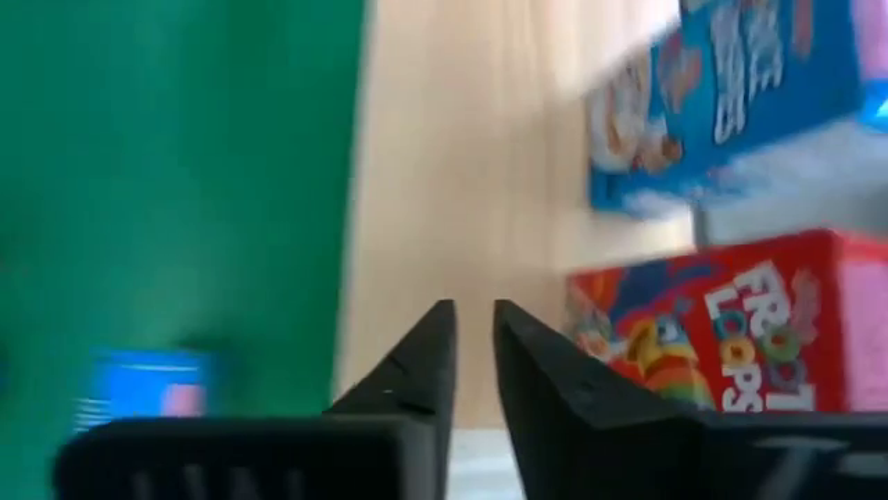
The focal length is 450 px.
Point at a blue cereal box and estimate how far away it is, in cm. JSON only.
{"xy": [726, 124], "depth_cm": 16.6}
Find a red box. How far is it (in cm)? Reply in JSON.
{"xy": [741, 327], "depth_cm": 13.9}
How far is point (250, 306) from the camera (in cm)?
31.2
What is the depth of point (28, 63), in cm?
29.0
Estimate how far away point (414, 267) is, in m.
0.203
